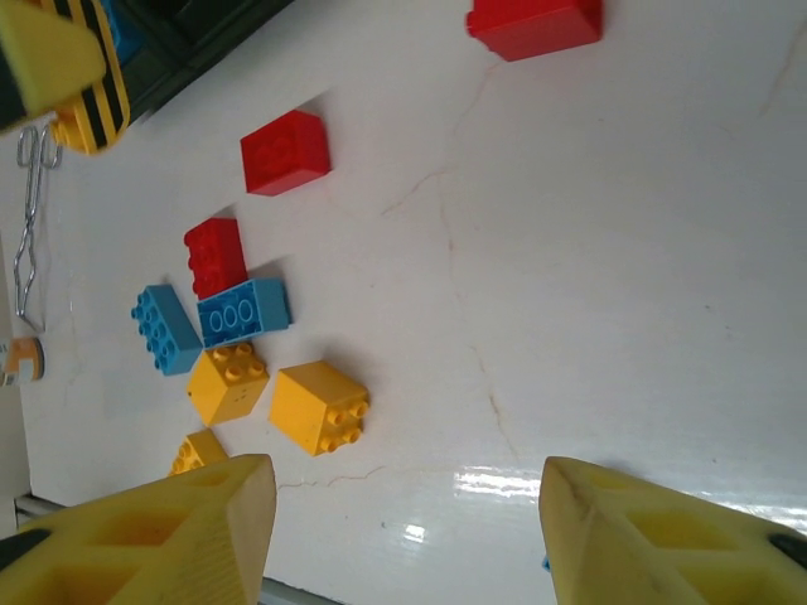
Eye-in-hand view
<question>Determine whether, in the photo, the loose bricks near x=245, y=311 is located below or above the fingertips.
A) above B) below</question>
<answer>A</answer>
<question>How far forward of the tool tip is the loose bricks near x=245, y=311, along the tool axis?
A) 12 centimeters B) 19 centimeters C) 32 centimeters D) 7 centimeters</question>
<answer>B</answer>
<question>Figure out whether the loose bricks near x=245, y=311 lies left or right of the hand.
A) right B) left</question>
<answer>B</answer>
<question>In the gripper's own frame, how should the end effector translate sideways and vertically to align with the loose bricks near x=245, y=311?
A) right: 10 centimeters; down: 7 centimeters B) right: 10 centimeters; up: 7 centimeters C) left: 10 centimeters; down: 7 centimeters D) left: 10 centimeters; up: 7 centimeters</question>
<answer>C</answer>
